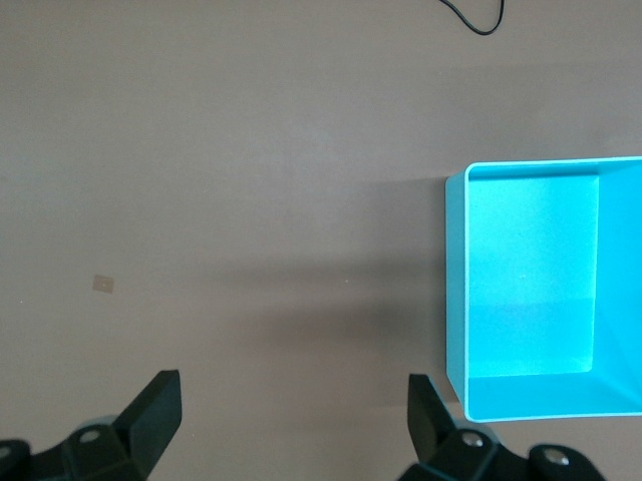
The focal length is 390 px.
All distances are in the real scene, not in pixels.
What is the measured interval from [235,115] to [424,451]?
1.645 feet

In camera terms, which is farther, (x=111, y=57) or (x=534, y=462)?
(x=111, y=57)

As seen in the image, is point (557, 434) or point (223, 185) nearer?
point (223, 185)

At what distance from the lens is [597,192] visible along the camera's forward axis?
0.547 metres

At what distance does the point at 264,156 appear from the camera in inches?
21.26

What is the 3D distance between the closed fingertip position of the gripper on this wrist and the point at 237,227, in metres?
0.409

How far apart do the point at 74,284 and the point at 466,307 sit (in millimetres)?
540

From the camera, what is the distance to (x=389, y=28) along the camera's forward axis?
52.4 centimetres

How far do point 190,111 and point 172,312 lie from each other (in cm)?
28.5

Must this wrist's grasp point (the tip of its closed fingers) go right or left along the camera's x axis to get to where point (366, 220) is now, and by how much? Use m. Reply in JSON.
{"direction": "right", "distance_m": 0.072}

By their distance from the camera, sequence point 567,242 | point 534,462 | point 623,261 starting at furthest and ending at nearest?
point 567,242
point 623,261
point 534,462

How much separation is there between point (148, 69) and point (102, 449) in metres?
0.547

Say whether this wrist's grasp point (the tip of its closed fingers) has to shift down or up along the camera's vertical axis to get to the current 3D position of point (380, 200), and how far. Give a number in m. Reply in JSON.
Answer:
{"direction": "up", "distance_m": 0.118}

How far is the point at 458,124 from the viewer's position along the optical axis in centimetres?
53.7

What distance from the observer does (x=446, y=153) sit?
1.775 ft

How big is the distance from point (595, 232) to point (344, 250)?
361 millimetres

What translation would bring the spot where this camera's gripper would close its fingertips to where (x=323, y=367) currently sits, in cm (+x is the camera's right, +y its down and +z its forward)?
(1.1, 12.4, 40.6)

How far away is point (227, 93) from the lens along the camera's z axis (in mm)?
531

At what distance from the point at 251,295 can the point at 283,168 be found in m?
0.186

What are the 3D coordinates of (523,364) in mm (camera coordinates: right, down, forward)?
(295, 181, 570)

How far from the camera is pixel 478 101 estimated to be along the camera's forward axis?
0.534 m

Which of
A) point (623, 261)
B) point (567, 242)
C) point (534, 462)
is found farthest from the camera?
point (567, 242)

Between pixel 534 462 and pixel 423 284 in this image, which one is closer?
pixel 534 462

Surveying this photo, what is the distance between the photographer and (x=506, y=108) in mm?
535

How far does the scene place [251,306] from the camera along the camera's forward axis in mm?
561

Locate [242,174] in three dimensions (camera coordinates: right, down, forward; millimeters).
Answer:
(-113, -94, 542)

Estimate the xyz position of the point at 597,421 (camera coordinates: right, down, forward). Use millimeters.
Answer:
(415, 272, 583)
